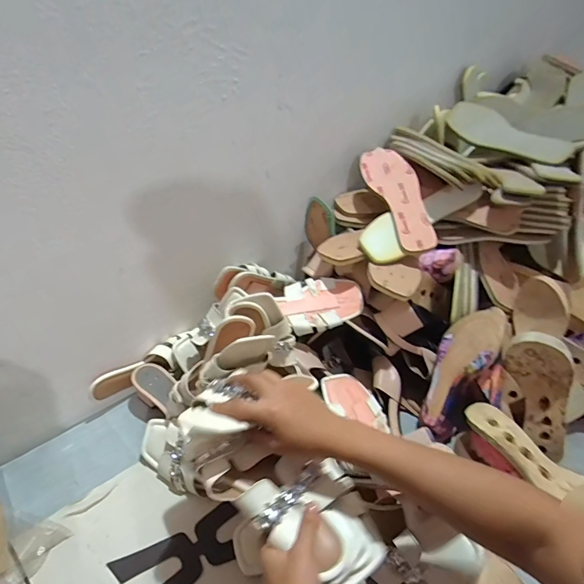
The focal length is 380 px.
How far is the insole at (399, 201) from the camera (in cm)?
67.7
